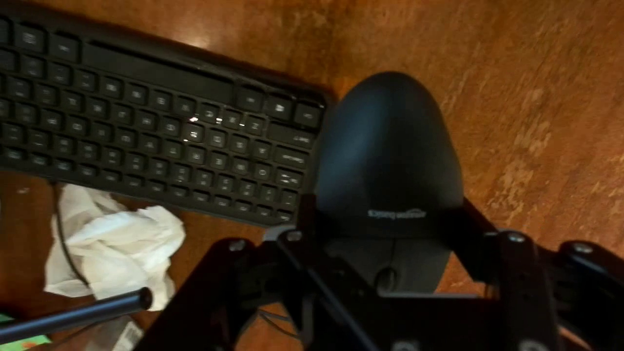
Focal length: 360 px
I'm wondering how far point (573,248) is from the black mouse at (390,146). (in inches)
2.6 inches
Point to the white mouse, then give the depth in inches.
not in frame
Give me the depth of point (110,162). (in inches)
11.8 inches
